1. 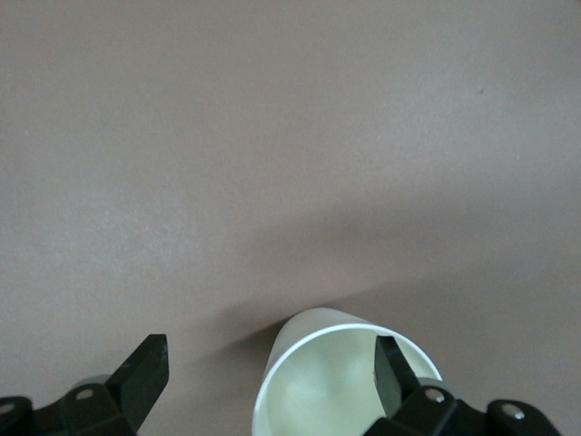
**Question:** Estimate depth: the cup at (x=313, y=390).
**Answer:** around 21.1 cm

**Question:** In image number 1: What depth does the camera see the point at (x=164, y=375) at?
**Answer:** around 14.9 cm

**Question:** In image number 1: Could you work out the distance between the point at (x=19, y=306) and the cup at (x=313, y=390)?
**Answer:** around 18.0 cm

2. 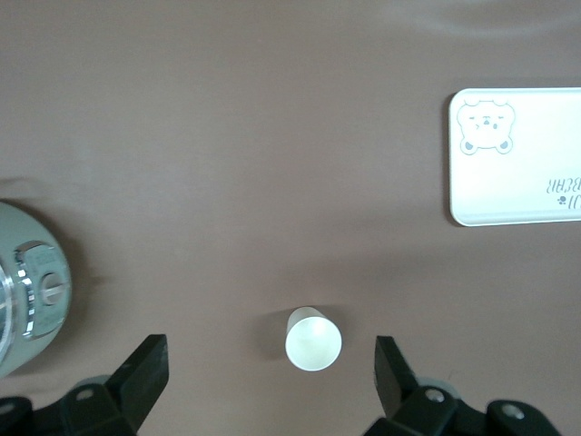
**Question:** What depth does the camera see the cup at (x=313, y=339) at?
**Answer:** around 48.8 cm

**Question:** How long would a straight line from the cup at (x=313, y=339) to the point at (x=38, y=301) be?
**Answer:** around 35.3 cm

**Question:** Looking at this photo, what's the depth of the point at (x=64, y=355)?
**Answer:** around 53.3 cm

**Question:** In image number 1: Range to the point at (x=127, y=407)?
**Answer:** around 11.6 cm

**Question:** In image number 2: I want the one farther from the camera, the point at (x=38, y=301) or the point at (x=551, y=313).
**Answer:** the point at (x=551, y=313)

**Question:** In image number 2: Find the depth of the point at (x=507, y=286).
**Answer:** around 59.9 cm

